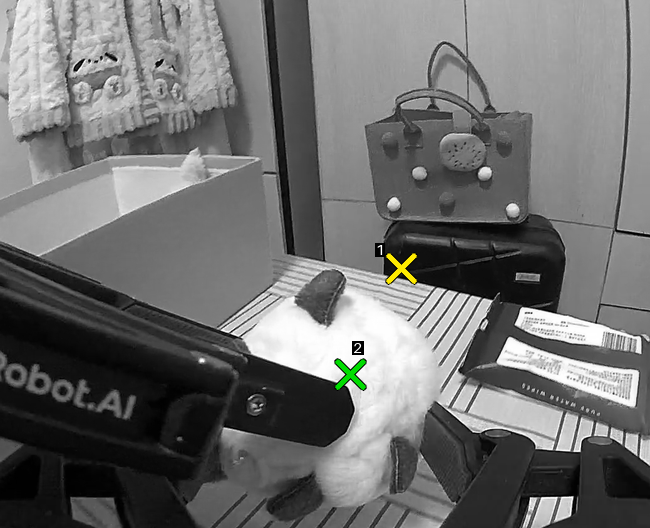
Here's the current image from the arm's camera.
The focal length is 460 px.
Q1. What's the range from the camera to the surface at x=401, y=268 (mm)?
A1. 864

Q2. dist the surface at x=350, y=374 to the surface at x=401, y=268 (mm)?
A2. 752

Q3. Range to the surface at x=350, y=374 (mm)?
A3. 124

